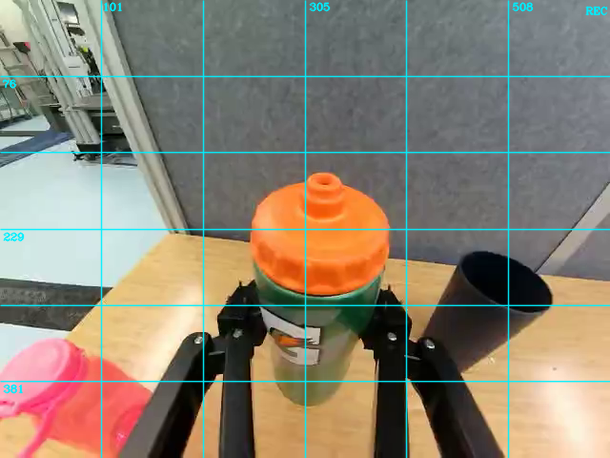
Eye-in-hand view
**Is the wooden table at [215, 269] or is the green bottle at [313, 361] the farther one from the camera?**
the wooden table

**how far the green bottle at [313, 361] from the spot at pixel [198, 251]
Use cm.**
roughly 44.5 cm

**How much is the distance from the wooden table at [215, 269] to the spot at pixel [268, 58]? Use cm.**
roughly 37.9 cm

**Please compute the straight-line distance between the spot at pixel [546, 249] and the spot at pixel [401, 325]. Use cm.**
roughly 56.5 cm

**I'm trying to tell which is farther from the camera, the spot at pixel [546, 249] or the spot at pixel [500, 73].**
the spot at pixel [546, 249]

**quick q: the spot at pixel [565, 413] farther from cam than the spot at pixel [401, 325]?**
yes

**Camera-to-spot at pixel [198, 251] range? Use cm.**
roughly 49.9 cm

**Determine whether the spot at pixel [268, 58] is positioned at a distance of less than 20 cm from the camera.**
no

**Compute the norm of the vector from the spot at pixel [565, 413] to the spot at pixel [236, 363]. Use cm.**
roughly 44.3 cm

